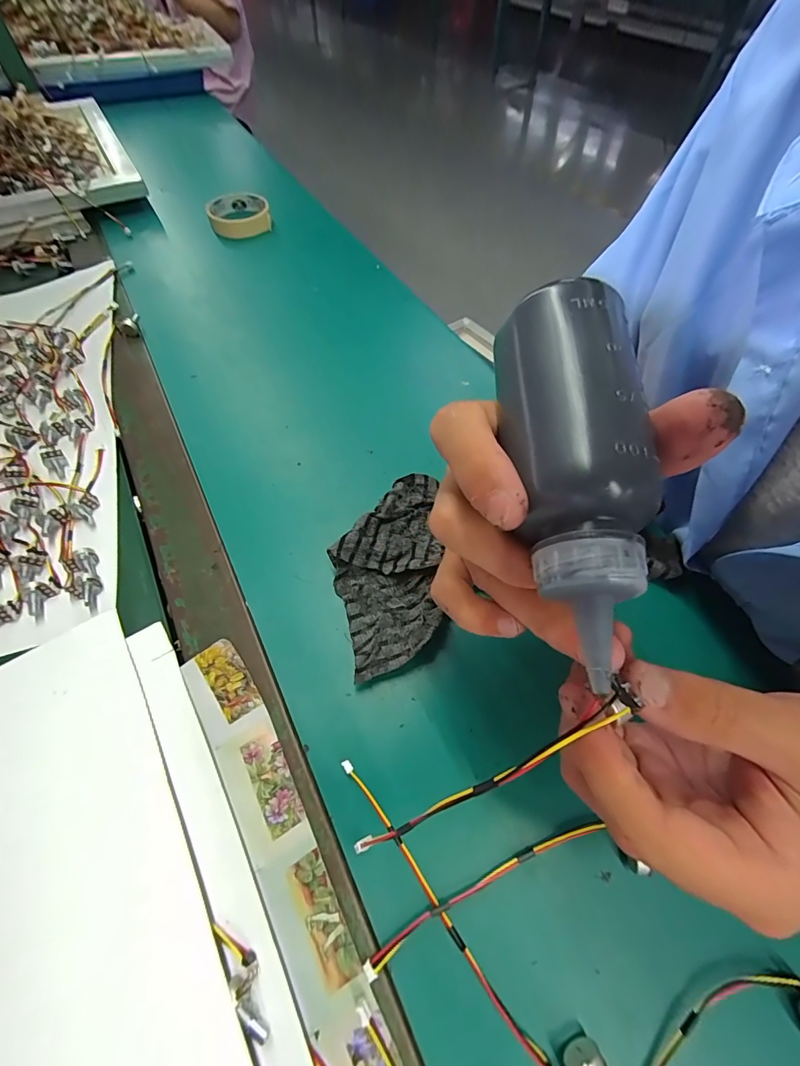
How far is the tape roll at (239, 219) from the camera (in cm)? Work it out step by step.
Endpoints: (207, 216), (271, 216)
True size ~ 9.0 cm
Size in the image = 271 - 207 = 64 px
Focal length ~ 420 px
Distance from the camera = focal length * true size / size in the image = 420 * 9.0 / 64 = 59.1 cm
